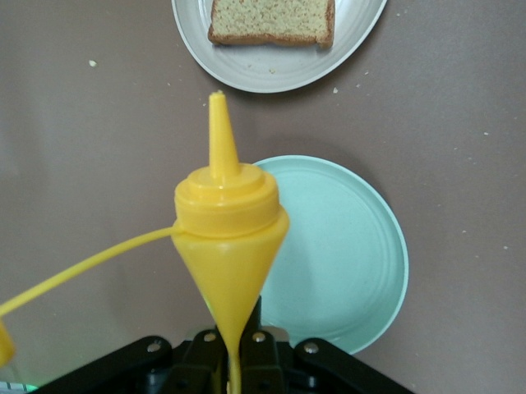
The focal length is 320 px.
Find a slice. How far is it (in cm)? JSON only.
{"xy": [242, 22], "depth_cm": 28.5}
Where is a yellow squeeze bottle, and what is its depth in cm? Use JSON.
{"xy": [231, 226], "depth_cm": 10.0}
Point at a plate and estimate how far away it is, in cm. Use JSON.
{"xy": [260, 69], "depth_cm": 29.1}
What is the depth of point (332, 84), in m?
0.286
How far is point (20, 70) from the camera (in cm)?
41.0
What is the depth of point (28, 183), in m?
0.438
